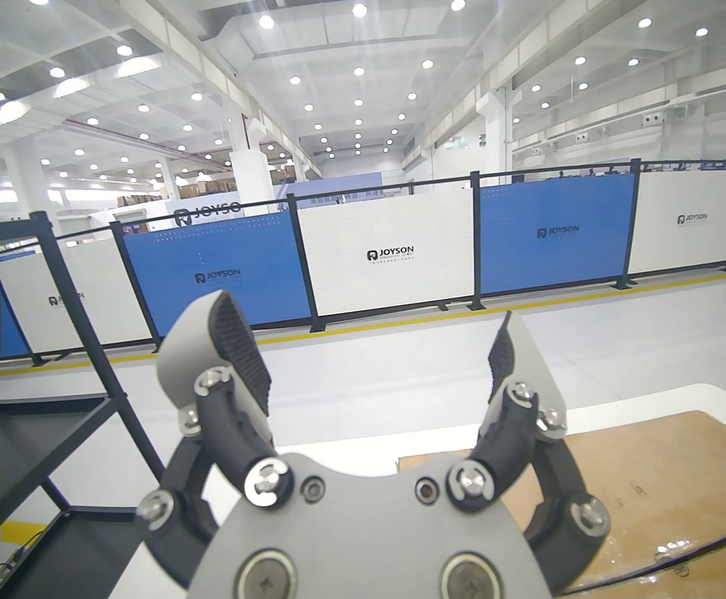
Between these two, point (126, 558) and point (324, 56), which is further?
point (324, 56)

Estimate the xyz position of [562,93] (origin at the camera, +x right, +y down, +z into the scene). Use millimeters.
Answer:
(3522, -3795, 4633)

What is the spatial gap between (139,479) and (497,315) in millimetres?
2503

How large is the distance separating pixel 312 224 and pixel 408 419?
63.05 inches

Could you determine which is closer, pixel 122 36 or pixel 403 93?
pixel 122 36

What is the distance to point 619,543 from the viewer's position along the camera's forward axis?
0.479 ft

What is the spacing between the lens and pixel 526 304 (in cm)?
242.7

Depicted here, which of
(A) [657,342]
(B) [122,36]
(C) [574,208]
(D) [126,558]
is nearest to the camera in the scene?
(D) [126,558]

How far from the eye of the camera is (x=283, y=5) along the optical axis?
3.296 metres

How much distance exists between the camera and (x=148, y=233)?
209.3cm

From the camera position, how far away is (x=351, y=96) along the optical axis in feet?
17.364

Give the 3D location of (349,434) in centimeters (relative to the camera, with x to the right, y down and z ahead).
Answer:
(-9.6, 64.6, 129.0)

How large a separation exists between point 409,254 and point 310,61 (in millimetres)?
4304

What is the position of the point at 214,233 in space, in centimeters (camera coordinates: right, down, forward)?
(-125.3, -53.2, 214.1)

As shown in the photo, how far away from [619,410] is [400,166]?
657.5cm

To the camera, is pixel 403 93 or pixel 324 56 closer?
pixel 324 56

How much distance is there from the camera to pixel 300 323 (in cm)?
247.2

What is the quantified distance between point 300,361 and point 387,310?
90.2cm

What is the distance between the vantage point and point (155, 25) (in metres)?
2.693

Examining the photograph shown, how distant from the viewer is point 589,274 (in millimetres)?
2378

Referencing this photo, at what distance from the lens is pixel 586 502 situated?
6.1 centimetres

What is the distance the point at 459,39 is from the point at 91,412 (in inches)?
238.79

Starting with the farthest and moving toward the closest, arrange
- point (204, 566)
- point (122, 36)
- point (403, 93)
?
point (403, 93) → point (122, 36) → point (204, 566)
